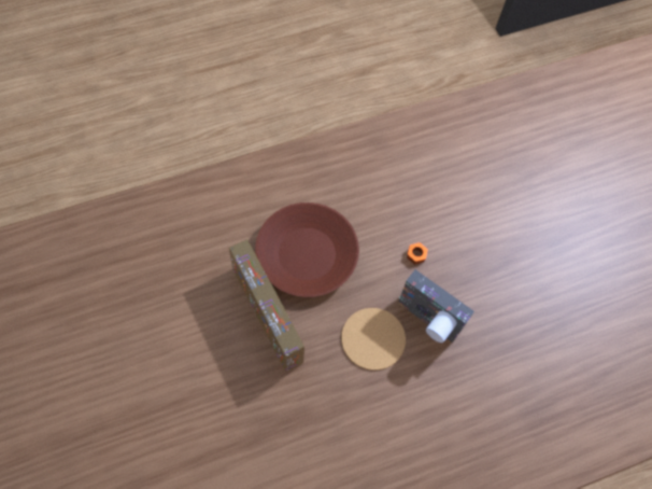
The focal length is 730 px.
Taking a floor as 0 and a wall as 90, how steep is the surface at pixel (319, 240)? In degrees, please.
0

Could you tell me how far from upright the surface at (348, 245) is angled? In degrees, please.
55

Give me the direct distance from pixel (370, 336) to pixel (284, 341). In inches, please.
5.4

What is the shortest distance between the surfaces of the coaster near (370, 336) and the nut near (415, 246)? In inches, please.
3.3

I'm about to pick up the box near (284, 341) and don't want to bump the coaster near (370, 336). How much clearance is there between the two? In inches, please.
2.2

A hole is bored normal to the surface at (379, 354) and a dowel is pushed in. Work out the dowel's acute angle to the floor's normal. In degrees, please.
0

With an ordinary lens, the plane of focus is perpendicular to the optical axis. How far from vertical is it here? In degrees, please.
65

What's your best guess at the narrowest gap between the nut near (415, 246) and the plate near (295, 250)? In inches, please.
2.7

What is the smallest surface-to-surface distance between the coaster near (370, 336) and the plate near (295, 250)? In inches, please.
1.6

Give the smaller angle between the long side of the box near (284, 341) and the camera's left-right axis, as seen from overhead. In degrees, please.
62

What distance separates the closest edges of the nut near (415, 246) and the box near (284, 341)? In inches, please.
7.9

